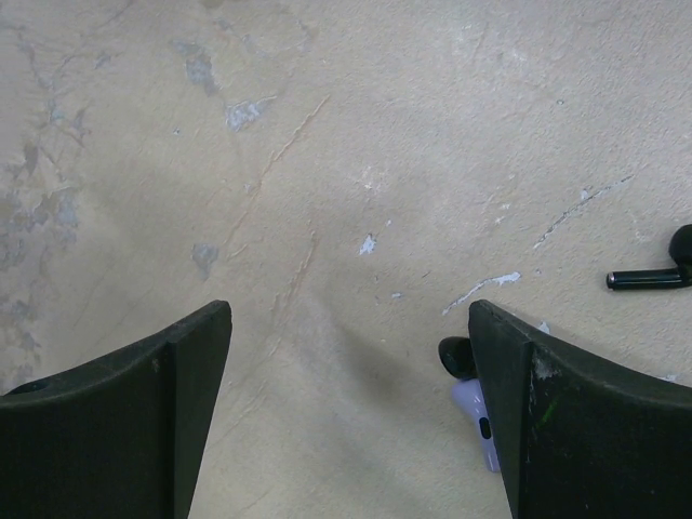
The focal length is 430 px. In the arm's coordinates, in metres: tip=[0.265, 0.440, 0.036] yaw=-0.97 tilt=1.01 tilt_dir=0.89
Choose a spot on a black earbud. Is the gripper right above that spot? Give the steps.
Black earbud: at (657, 279)
Where the gripper would land: (373, 307)
Offset right in the picture ≈ 0.095 m
Offset up in the picture ≈ 0.010 m
Picture right, in the arm's axes = (cos(yaw), sin(yaw)) = (cos(-0.97), sin(-0.97)) = (0.565, -0.825)
Picture up, in the arm's axes = (-sin(yaw), cos(yaw)) = (0.825, 0.565)
Move = offset right * picture right + offset up * picture up = 0.095 * (0.565, -0.825) + 0.010 * (0.825, 0.565) = (0.062, -0.073) m
Target = tip + move = (0.265, 0.440) + (0.062, -0.073) = (0.327, 0.367) m
Length of the move = sqrt(0.062^2 + (-0.073)^2) = 0.096 m
Lined up (within 0.02 m)? 0.096 >= 0.02, so no
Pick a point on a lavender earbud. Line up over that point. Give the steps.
Lavender earbud: at (478, 415)
Where the gripper would land: (373, 307)
Offset right in the picture ≈ 0.041 m
Offset up in the picture ≈ -0.038 m
Picture right, in the arm's axes = (cos(yaw), sin(yaw)) = (cos(-0.97), sin(-0.97)) = (0.565, -0.825)
Picture up, in the arm's axes = (-sin(yaw), cos(yaw)) = (0.825, 0.565)
Move = offset right * picture right + offset up * picture up = 0.041 * (0.565, -0.825) + (-0.038) * (0.825, 0.565) = (-0.008, -0.055) m
Target = tip + move = (0.265, 0.440) + (-0.008, -0.055) = (0.257, 0.385) m
Length of the move = sqrt((-0.008)^2 + (-0.055)^2) = 0.056 m
Lined up before the move (within 0.02 m)? 0.056 >= 0.02, so no
